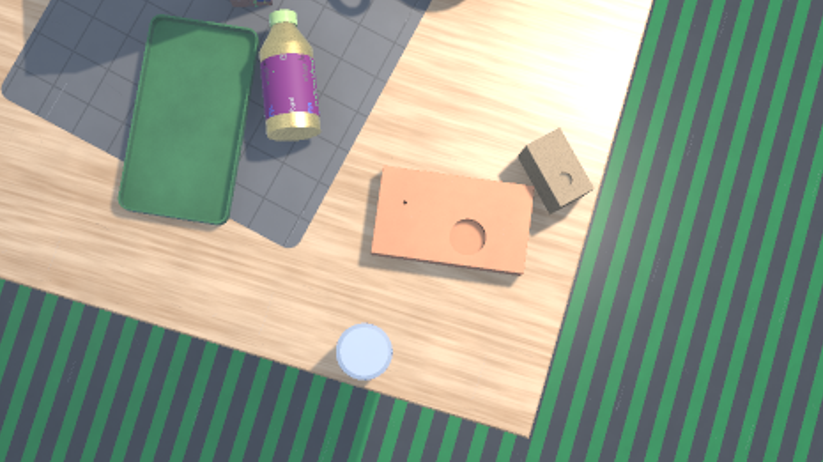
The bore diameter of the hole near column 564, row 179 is 1.6 cm.
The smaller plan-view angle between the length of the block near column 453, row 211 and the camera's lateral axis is 8°.
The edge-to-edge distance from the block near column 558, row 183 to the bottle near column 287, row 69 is 21.7 cm.
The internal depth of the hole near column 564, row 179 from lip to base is 0.4 cm.
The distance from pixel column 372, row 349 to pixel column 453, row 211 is 20.4 cm.
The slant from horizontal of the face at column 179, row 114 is 0°.
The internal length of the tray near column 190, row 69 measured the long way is 21.6 cm.
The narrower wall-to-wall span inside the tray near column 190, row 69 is 11.6 cm.
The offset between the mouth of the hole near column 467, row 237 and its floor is 0.8 cm.
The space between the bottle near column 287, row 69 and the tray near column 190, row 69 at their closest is 1.0 cm.
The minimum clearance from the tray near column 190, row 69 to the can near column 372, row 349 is 18.1 cm.
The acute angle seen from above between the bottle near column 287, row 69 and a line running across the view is 84°.
